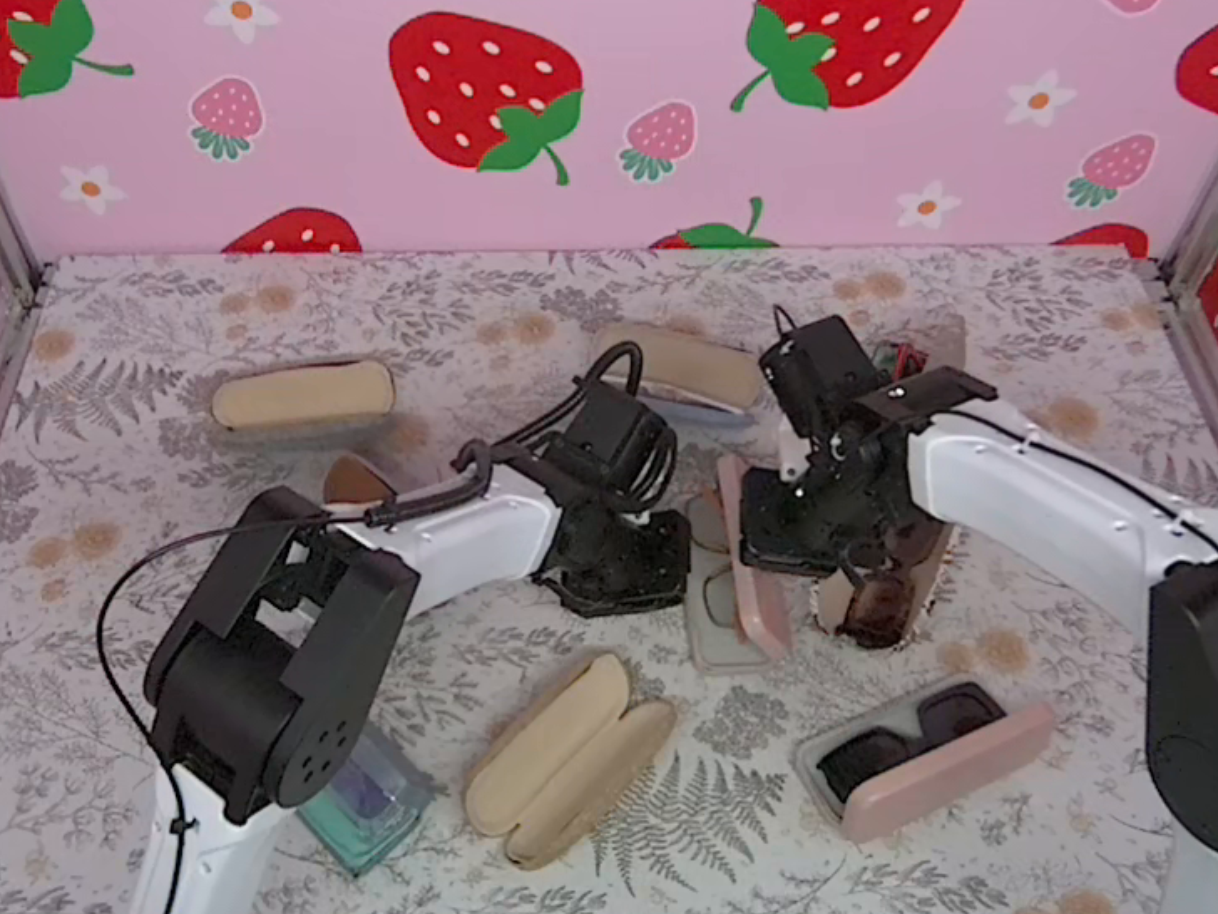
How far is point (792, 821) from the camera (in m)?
0.887
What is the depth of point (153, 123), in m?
1.140
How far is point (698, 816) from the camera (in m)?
0.888
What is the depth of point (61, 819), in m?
0.888
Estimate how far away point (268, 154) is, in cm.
117.7
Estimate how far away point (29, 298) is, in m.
1.242
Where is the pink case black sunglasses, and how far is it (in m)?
(875, 770), 0.820 m
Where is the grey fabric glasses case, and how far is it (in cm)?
(323, 407), 111.0 cm
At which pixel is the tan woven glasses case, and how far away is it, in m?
(581, 749), 0.913 m
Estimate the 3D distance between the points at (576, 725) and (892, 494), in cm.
33.7
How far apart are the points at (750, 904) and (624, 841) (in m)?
0.096
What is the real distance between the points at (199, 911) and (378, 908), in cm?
27.3
